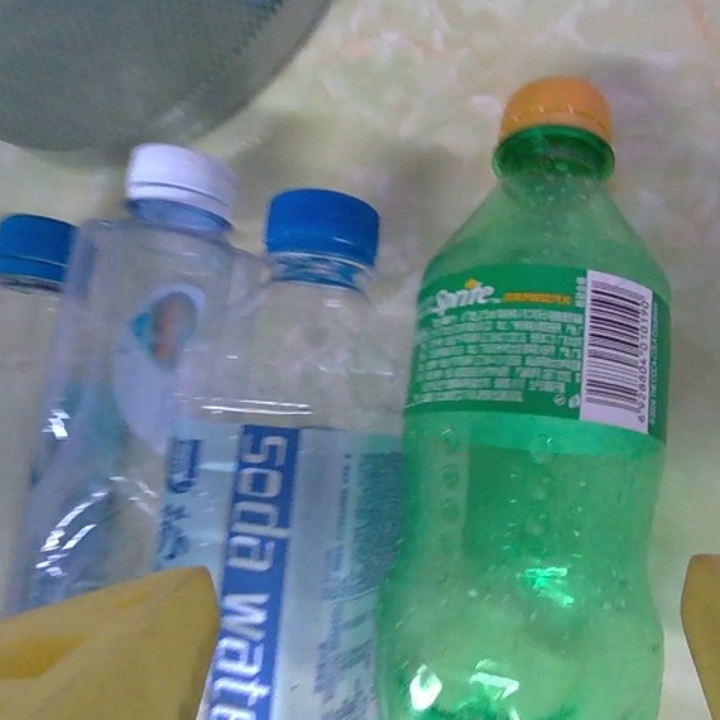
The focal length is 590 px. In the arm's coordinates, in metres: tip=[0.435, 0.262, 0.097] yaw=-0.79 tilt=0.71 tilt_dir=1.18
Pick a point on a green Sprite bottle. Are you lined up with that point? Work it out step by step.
Green Sprite bottle: at (537, 452)
Where the gripper would land if it went straight down: (483, 570)
Error right in the image ~ 0.012 m
Error up in the image ~ 0.022 m
Image right, in the arm's axes = (cos(yaw), sin(yaw)) = (cos(-0.79), sin(-0.79)) = (0.704, -0.710)
Image up, in the arm's axes = (-sin(yaw), cos(yaw)) = (0.710, 0.704)
Move = error right * image right + error up * image up = 0.012 * (0.704, -0.710) + 0.022 * (0.710, 0.704) = (0.024, 0.007) m
Target = tip + move = (0.435, 0.262) + (0.024, 0.007) = (0.459, 0.269) m
Length of the move = sqrt(0.024**2 + 0.007**2) = 0.025 m
Lined up (within 0.02 m)? 0.025 >= 0.02, so no
